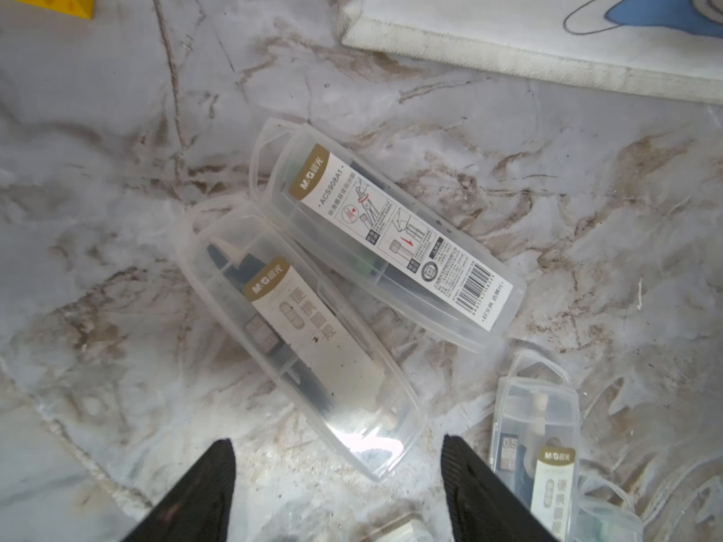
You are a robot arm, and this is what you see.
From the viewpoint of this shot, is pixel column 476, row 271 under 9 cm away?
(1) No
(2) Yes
(1)
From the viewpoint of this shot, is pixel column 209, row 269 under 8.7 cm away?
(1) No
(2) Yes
(1)
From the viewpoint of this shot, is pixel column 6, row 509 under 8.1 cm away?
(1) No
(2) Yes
(1)
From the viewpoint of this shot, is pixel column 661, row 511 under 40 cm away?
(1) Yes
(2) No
(1)
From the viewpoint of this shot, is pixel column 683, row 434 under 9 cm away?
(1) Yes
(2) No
(2)
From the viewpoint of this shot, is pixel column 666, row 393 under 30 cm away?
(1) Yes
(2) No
(1)
